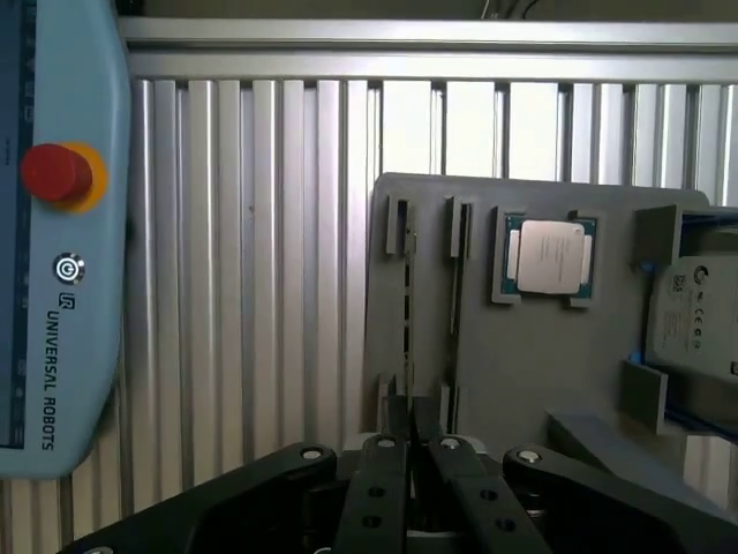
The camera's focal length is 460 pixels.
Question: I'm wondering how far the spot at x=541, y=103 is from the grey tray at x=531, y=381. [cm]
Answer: 17.4 centimeters

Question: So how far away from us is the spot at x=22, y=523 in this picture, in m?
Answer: 0.293 meters

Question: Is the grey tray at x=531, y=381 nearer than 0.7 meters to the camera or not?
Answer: yes

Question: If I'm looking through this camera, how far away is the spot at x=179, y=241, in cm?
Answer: 28.9 centimeters

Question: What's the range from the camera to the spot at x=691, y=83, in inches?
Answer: 11.2 inches

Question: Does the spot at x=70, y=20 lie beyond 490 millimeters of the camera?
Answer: no

